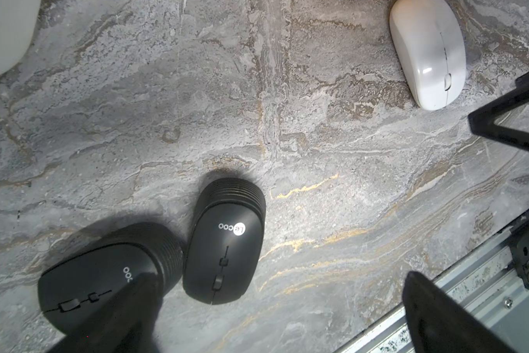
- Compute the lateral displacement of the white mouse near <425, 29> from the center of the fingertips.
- My estimate is 13.0 centimeters to the right.
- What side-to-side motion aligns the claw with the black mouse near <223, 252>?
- 4.5 centimeters to the left, roughly.
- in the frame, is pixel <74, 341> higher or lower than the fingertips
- Pixel <74, 341> is lower in the frame.
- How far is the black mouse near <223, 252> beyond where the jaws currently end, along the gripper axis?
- 8.0 centimeters or so.
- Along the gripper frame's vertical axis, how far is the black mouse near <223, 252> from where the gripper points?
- Move 7.1 centimeters down.
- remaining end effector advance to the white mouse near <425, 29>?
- Approx. 19.4 centimeters.
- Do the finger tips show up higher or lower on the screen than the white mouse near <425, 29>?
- The finger tips are lower in the image.
